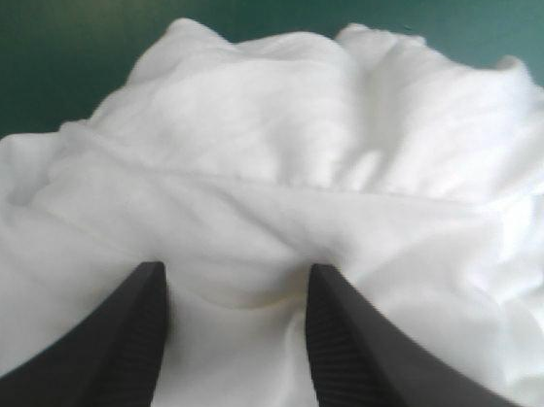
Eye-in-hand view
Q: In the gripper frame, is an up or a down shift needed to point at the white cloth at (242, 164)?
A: Up.
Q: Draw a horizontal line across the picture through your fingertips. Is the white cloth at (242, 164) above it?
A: Yes.
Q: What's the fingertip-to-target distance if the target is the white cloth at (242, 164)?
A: 34 millimeters.
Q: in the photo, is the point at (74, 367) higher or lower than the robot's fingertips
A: Lower.
